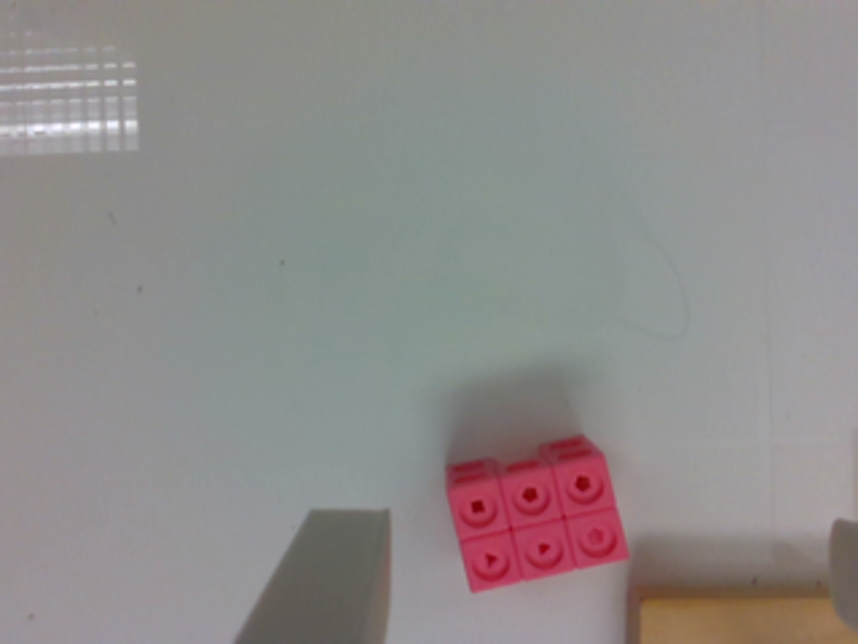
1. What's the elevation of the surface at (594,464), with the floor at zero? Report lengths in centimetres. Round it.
It's 4 cm up.
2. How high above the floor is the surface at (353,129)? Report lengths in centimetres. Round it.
It's 0 cm up.
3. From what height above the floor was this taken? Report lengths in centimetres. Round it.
The camera is at 33 cm.
